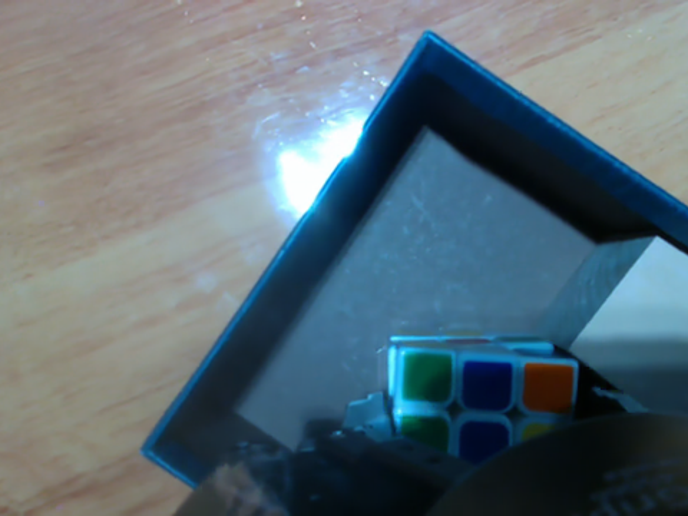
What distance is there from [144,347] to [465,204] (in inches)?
5.61

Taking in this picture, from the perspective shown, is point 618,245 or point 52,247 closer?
point 618,245

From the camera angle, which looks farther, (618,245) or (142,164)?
(142,164)

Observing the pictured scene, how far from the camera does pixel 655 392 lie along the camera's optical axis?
200 millimetres

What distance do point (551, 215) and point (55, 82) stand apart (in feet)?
0.683

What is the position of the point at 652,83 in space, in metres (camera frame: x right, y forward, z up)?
(0.122, 0.254, 0.069)

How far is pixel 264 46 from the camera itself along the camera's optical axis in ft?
0.874

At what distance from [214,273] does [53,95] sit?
9.8 cm

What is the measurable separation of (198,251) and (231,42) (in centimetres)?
8.6

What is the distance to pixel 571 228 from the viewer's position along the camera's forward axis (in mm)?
252

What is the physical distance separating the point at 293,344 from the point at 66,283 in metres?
0.097

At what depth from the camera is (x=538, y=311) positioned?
25.3 centimetres

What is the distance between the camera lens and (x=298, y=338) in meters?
0.260

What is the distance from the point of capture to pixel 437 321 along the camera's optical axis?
0.256 m

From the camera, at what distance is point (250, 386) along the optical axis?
26.1 centimetres

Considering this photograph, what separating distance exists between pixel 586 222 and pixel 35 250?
22.2 centimetres

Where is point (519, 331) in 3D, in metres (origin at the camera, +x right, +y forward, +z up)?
(0.069, 0.253, -0.029)

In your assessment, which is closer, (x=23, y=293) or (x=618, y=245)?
(x=618, y=245)

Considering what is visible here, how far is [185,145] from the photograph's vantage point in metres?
0.268

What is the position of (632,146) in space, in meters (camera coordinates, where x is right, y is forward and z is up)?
(0.115, 0.255, 0.044)

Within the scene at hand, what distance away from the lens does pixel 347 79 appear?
0.865ft
